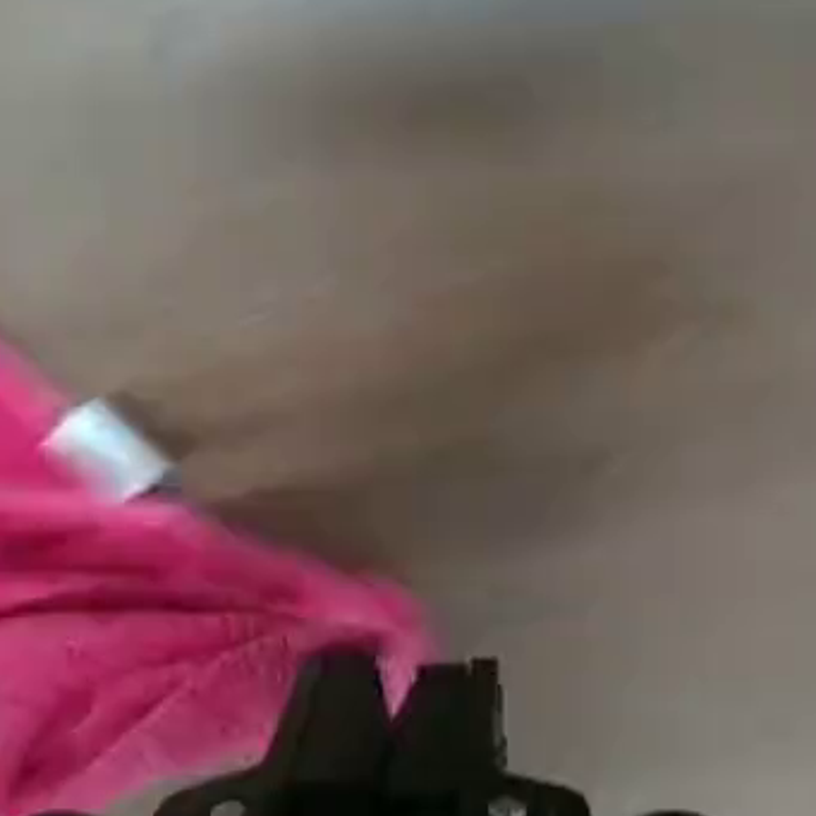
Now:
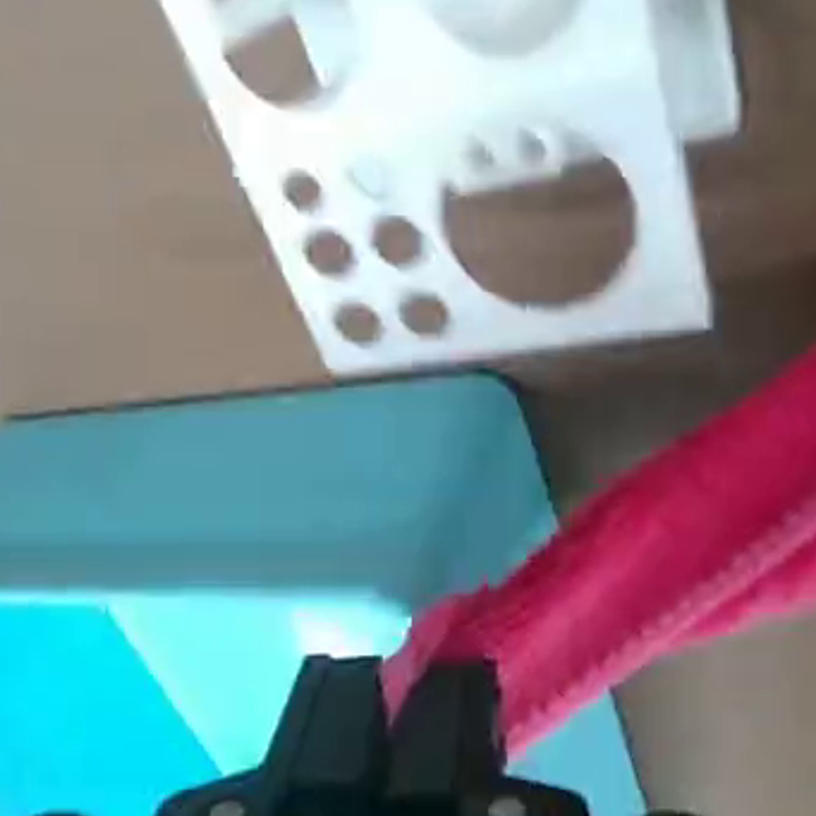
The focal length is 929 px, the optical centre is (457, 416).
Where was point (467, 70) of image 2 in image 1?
out of view
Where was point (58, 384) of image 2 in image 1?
out of view
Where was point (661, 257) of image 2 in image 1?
out of view
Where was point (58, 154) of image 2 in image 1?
out of view
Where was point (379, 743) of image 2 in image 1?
on the gripper
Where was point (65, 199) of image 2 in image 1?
out of view
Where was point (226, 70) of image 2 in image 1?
out of view
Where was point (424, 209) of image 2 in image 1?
out of view
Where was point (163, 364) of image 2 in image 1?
out of view
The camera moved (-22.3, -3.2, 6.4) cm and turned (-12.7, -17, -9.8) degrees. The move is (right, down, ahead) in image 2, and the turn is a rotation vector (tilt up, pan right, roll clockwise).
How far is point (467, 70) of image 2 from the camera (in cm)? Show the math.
Match in image 1: out of view, so can't triangulate
Depth by eye: about 13.1 cm
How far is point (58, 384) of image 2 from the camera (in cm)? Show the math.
Match in image 1: out of view, so can't triangulate
Depth by eye: about 34.1 cm
